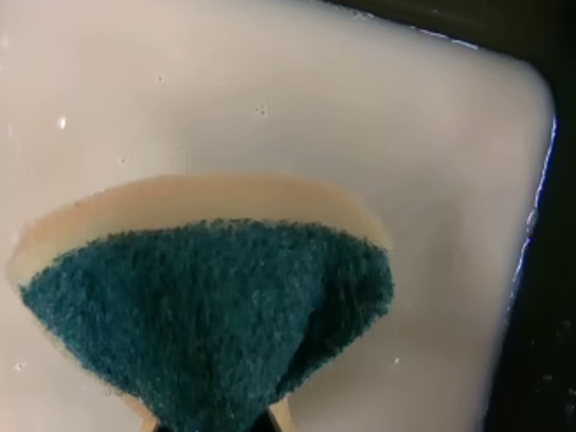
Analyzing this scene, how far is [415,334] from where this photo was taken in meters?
0.167

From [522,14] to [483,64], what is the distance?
21 mm

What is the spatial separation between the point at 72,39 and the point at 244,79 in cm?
4.2

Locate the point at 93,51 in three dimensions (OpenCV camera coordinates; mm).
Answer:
(-46, -39, 131)

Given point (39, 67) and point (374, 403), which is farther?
point (374, 403)

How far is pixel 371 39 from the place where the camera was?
6.01 inches

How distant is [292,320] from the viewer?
0.270 feet

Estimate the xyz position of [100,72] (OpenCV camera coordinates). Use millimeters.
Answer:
(-45, -34, 132)

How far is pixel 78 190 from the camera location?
133mm

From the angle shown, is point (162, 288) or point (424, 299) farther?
point (424, 299)

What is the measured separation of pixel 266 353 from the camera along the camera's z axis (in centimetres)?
8.0

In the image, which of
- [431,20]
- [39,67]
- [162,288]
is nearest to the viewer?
[162,288]

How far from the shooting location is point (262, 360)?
79mm

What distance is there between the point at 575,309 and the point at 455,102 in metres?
0.063

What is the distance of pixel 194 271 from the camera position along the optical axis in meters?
0.080

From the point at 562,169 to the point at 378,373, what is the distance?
7.7cm

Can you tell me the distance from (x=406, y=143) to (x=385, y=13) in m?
0.034

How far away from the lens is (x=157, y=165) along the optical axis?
13.9 centimetres

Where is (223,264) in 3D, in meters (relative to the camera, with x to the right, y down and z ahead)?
(-0.009, 0.007, 0.081)

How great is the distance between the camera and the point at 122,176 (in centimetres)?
13.7

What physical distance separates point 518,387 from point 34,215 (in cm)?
14.0

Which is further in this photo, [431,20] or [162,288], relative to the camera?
[431,20]

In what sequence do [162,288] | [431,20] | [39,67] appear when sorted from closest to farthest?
[162,288], [39,67], [431,20]
